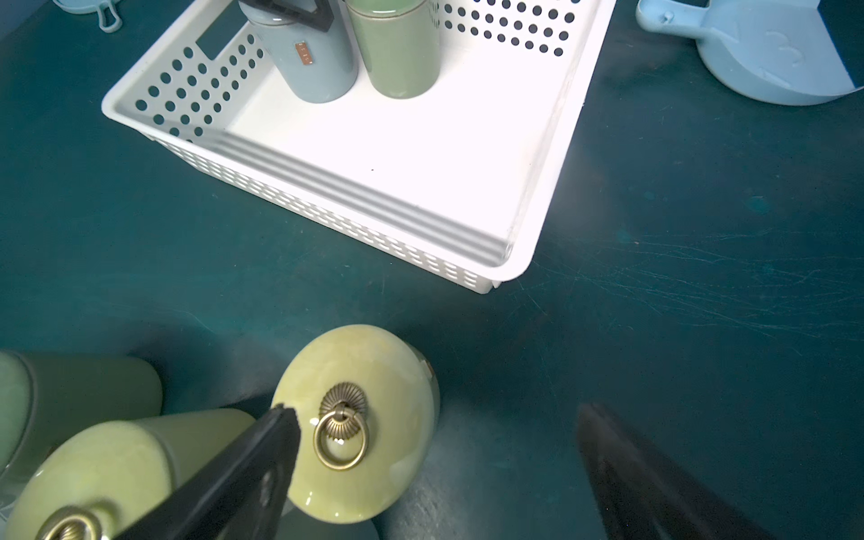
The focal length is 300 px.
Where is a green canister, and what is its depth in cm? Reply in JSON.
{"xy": [394, 25], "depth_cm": 25.2}
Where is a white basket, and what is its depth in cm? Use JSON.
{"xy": [427, 175], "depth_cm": 29.4}
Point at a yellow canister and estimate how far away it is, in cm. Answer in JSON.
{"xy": [358, 385], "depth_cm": 14.6}
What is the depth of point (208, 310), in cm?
26.0
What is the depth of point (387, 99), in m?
0.33
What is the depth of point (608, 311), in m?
0.24
